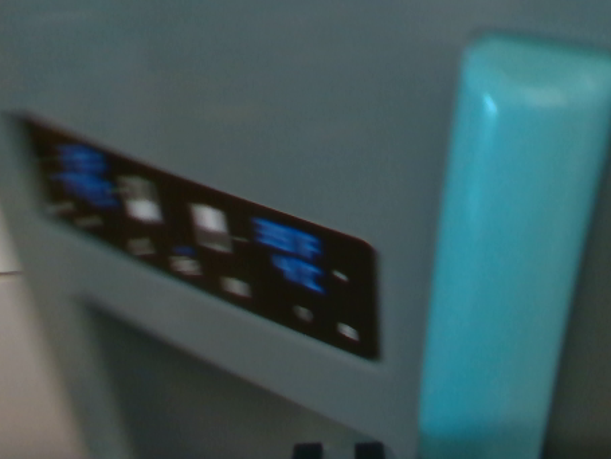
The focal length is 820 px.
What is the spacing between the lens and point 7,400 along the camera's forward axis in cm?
55.8

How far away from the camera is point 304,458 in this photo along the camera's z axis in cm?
14.4

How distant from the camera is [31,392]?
554 millimetres

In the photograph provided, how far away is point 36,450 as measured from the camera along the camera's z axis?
59.0 cm

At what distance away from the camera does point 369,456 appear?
14.2 cm

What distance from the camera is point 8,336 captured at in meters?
0.523

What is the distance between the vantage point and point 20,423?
1.879 feet
